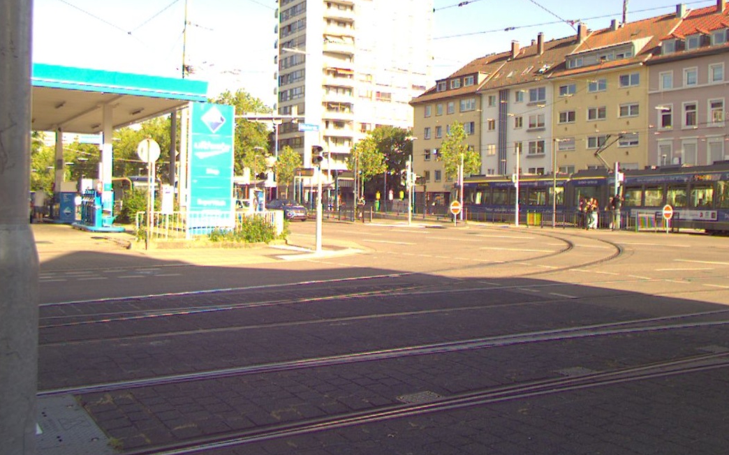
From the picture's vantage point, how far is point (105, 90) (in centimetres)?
2299

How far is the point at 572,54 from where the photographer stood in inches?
2851

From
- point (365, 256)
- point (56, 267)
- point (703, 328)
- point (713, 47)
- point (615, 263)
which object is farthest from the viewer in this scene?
point (713, 47)

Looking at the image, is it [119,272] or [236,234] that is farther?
[236,234]

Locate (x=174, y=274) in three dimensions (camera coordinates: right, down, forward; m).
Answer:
(-3.34, 0.79, 11.83)

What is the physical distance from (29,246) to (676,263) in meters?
14.6

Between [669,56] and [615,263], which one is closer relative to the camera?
[615,263]

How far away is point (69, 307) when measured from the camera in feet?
25.9

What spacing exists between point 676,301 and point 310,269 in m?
6.05

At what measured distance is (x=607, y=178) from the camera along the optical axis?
4260 cm

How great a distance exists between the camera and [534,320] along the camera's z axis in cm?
789

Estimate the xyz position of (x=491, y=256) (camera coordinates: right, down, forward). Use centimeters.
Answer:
(289, 63, 1625)

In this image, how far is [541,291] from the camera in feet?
34.0

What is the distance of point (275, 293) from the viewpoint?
9.39m

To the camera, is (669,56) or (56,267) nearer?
(56,267)

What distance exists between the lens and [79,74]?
2113 cm

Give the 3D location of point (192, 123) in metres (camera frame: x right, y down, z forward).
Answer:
(-4.93, -2.86, 19.16)

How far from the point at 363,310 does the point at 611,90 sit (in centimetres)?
6588

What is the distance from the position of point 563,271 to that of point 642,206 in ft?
93.2

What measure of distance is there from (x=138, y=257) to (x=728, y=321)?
11.4 m

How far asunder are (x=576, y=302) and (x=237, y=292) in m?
4.44

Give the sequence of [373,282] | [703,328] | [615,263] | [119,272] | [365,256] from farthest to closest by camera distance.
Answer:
1. [365,256]
2. [615,263]
3. [119,272]
4. [373,282]
5. [703,328]

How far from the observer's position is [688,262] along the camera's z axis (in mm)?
15525
